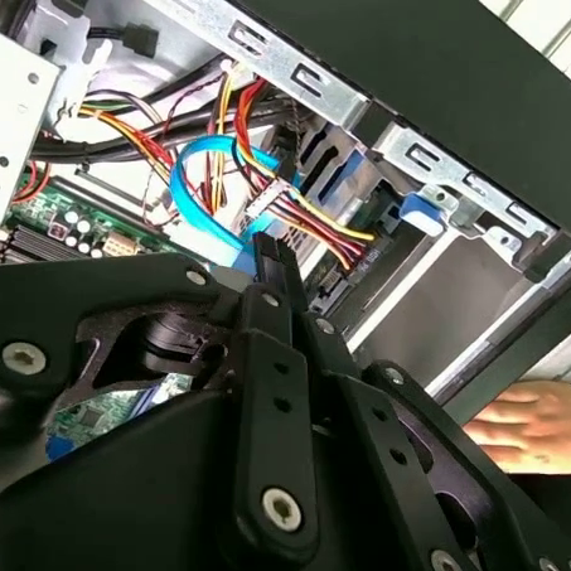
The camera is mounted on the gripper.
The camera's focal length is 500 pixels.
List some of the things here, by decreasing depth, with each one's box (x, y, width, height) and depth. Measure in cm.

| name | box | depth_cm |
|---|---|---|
| green circuit board | [48, 374, 144, 73] | 44.4 |
| green circuit board | [8, 185, 170, 67] | 33.0 |
| black cable connector | [121, 24, 38, 34] | 28.9 |
| multicolored wire bundle | [13, 64, 361, 206] | 25.2 |

